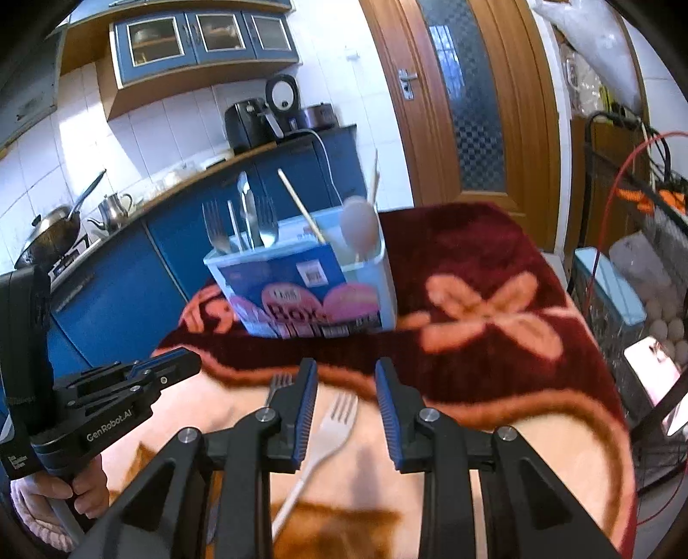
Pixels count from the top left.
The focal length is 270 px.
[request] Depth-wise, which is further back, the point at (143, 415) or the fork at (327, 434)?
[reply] the fork at (327, 434)
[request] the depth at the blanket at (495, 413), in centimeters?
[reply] It's 15.9 cm away.
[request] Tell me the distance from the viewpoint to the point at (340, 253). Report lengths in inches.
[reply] Around 10.9 in.
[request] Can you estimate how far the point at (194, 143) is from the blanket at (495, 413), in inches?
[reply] Around 59.9 in.
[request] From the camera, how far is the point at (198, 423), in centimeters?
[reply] It's 21.8 cm away.
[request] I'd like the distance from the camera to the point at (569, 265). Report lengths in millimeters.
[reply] About 945 mm from the camera.
